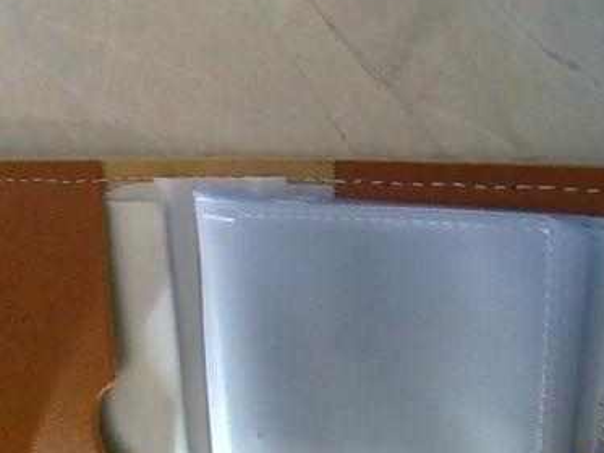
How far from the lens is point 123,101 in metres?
0.118

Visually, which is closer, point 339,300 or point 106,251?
point 339,300

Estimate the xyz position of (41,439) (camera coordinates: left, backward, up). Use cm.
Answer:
(5.5, -13.6, -4.5)

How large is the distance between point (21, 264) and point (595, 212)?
0.102 metres

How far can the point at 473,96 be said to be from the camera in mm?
92

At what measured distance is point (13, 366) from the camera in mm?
133

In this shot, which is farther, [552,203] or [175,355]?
[175,355]

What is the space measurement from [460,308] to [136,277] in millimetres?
59

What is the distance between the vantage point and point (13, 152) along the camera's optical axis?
5.19 inches

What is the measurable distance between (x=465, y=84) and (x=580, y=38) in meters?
0.017

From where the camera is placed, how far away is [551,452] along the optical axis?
88 mm

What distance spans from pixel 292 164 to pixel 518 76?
0.038 m

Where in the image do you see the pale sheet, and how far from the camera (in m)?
(378, 389), 0.095 m

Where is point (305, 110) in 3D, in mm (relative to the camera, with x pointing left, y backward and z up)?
(-1, -104, 19)

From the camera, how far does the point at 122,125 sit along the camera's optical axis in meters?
0.119

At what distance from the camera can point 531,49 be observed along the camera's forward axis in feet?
0.288

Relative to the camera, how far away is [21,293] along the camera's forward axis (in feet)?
0.416
